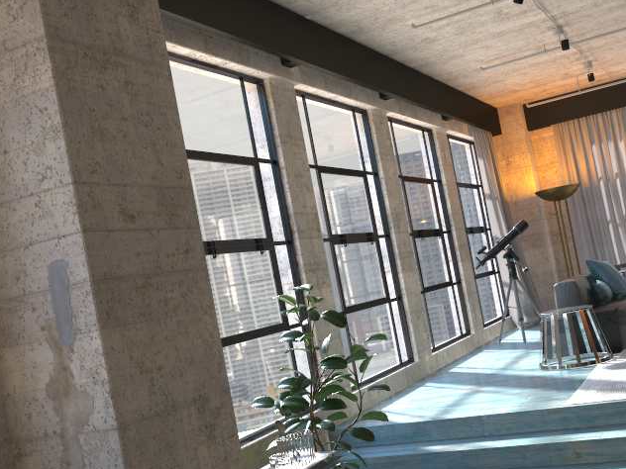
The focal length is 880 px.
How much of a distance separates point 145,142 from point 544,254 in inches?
397

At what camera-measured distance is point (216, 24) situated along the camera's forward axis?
5.68 m

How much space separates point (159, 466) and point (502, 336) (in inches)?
334

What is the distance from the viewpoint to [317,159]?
7.51 metres

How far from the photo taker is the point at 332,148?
7864 millimetres

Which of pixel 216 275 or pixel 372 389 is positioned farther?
pixel 216 275

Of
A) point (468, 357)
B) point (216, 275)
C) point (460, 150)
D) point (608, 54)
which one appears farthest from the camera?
point (460, 150)

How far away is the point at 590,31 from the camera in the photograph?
969 centimetres

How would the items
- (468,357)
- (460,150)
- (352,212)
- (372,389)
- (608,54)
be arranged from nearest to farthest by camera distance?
1. (372,389)
2. (352,212)
3. (468,357)
4. (608,54)
5. (460,150)

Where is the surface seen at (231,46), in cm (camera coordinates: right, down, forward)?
(-57, -131, 616)

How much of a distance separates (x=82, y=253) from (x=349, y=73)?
4734 mm

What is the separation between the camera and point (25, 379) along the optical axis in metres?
3.60

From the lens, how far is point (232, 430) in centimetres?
419

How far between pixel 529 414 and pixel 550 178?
8.27 m

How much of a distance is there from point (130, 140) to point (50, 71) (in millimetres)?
518

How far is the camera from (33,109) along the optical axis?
355cm

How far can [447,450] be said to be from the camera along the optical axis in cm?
577

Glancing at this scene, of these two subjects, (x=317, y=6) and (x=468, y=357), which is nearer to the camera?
(x=317, y=6)

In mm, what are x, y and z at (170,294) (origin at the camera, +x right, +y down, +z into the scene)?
(-645, 271, 3942)

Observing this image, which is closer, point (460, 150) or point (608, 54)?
point (608, 54)

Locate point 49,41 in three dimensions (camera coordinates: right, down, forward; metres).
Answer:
(-1.06, -0.78, 3.52)

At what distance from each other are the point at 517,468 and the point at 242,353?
1.89 metres

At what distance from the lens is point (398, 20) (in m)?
7.78
